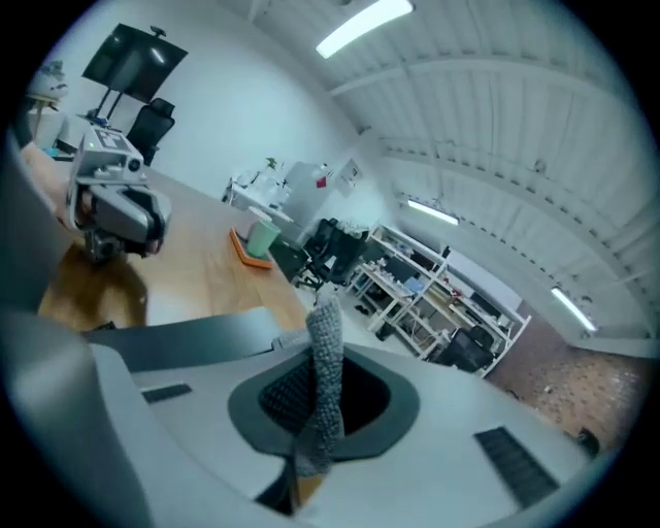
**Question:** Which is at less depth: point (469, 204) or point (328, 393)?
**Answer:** point (328, 393)

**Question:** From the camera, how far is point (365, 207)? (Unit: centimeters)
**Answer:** 311

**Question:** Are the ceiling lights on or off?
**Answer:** on

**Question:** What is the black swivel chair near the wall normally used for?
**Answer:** sitting on

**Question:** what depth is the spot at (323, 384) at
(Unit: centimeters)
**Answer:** 8

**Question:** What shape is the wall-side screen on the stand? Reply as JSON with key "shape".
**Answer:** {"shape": "rectangular"}

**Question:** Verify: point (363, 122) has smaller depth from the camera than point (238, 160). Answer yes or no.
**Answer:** no

